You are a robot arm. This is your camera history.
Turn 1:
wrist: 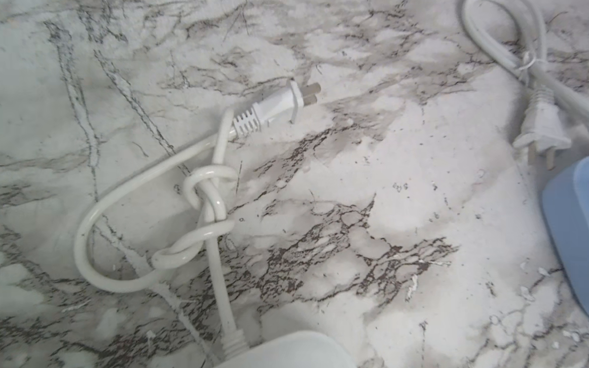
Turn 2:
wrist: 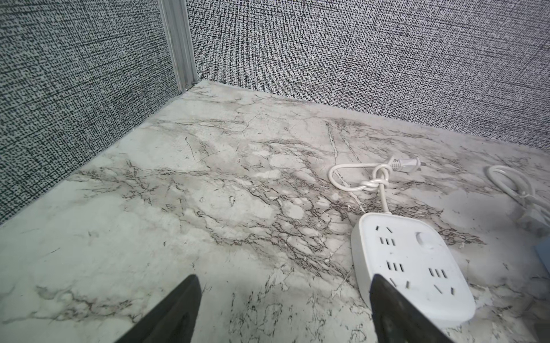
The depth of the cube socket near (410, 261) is 19.4 centimetres.
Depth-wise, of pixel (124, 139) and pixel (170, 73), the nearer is pixel (124, 139).
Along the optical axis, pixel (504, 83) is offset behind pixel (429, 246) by 24.1 centimetres.
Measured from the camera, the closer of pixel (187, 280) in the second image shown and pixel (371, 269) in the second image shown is pixel (187, 280) in the second image shown.
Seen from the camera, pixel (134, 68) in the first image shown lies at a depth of 24.3 centimetres.
